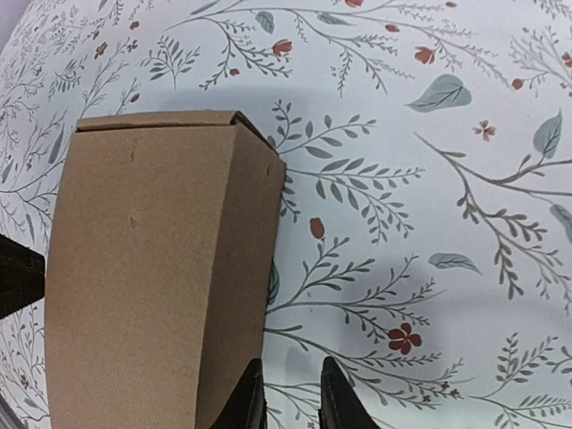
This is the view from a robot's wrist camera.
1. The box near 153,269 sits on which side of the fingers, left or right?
I'd say left.
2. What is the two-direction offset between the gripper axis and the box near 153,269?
It's 0.046 m to the left and 0.030 m up.
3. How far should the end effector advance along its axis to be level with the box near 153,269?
It's 0.016 m.
